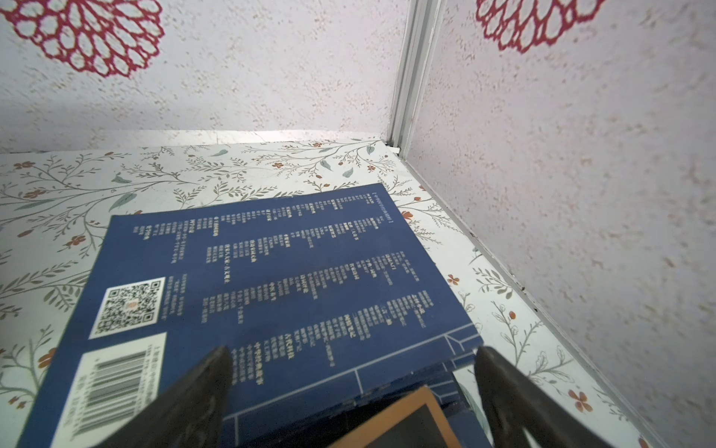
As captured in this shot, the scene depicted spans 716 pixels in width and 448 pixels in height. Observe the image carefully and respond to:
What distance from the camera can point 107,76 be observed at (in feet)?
1.16

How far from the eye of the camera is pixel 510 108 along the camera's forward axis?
1.023 feet

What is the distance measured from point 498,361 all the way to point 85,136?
56.4cm

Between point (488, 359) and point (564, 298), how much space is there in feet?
0.86

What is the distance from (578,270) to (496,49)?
0.27 m

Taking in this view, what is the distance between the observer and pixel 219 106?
1.373 ft

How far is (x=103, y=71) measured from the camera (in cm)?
34.9

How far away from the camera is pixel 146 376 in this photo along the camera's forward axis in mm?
112

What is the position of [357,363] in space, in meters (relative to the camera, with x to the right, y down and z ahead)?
(0.001, 0.065, 0.121)

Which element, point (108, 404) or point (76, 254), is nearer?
point (108, 404)

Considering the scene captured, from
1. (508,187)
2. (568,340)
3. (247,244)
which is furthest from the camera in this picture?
(508,187)

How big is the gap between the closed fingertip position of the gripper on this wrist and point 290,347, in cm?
4.6

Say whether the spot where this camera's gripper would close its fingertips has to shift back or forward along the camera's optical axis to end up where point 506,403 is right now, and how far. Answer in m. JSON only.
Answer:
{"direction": "back", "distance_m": 0.020}

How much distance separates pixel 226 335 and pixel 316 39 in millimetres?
427

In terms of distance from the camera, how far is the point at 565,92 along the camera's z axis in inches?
9.89

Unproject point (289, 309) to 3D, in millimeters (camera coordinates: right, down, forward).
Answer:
(-37, 48, 142)

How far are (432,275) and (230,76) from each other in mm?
424

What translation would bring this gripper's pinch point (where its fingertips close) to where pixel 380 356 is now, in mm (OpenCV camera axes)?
(12, 12, 28)

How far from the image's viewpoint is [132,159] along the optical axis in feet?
1.14

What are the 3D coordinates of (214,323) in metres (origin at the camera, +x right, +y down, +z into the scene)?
(-0.075, 0.051, 0.133)

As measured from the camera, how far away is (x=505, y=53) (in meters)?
0.31

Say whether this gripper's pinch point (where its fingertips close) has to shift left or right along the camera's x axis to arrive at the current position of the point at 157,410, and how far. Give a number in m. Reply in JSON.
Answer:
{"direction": "left", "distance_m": 0.052}

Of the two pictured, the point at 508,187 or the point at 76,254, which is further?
the point at 508,187

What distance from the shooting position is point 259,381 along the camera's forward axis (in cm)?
11.5

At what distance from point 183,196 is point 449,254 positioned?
31.9 cm

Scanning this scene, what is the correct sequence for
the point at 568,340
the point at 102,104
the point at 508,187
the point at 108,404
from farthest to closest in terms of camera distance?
the point at 102,104
the point at 508,187
the point at 568,340
the point at 108,404

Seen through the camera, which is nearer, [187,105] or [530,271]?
[530,271]
